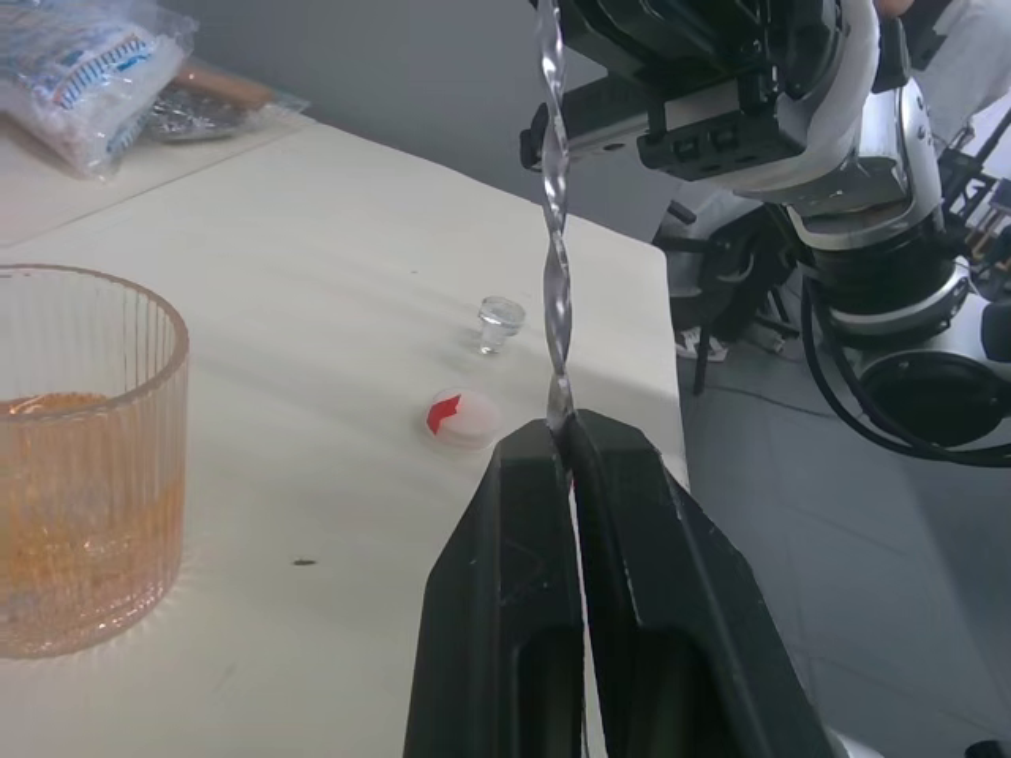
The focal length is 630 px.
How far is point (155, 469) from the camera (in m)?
0.178
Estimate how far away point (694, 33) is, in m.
0.146
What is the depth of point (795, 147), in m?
0.154
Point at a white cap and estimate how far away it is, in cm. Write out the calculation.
Location: (462, 419)
Opposite edges: (429, 410), (499, 427)
Size in pixels = √((499 − 429)² + (427 − 410)²) = 72 px
Physical size ≈ 3.7 cm
Depth = focal length × physical size / size in pixels = 630 × 3.7 / 72 = 32.4 cm
